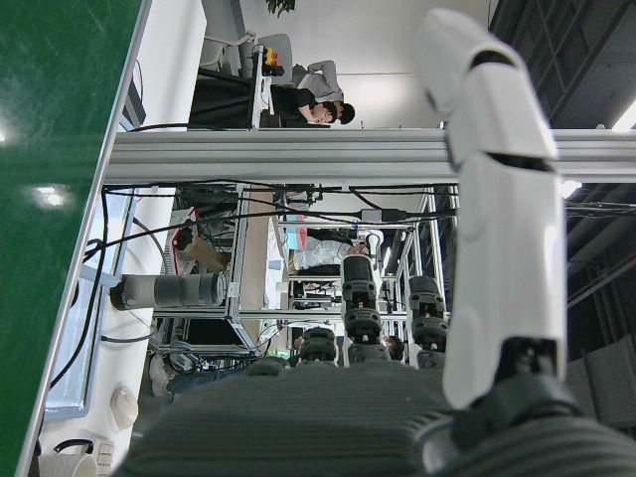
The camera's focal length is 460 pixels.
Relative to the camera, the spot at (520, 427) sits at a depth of 3.8 in.
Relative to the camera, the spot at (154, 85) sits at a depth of 47.4 in.
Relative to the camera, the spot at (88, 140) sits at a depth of 14.7 in.
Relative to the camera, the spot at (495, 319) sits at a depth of 4.3 in.
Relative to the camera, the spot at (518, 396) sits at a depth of 4.0 in.
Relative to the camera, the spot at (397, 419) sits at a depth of 4.5 in.
